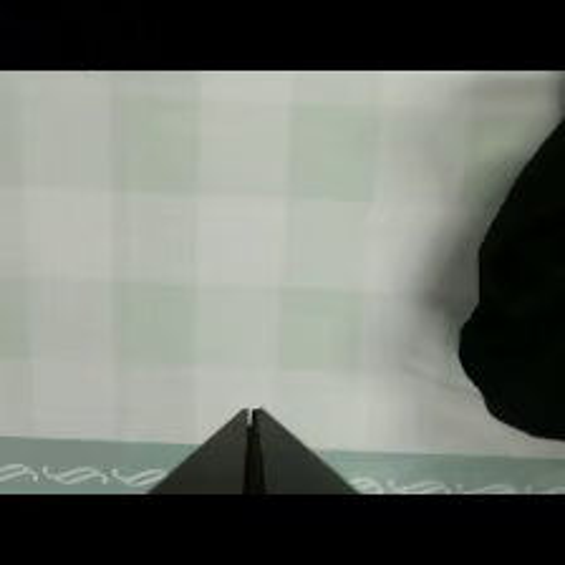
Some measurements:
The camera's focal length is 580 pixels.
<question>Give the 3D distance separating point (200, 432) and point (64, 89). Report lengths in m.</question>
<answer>Roughly 0.179 m.</answer>
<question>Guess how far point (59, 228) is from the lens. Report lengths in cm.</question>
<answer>Its depth is about 27.7 cm.</answer>
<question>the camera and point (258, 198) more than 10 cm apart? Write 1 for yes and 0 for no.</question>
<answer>1</answer>
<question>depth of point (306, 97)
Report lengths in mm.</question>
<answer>About 262 mm.</answer>
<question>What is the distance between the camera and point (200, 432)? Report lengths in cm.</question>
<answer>Maybe 30.4 cm.</answer>
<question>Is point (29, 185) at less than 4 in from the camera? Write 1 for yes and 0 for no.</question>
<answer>0</answer>
